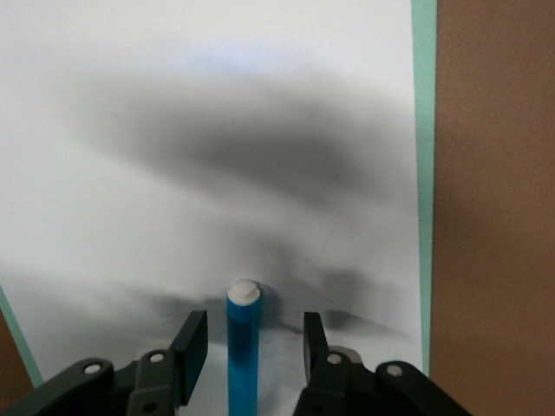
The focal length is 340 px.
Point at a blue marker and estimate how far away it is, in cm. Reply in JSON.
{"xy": [244, 295], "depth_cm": 15.7}
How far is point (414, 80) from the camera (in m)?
0.134
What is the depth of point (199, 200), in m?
0.152
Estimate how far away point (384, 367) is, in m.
0.110
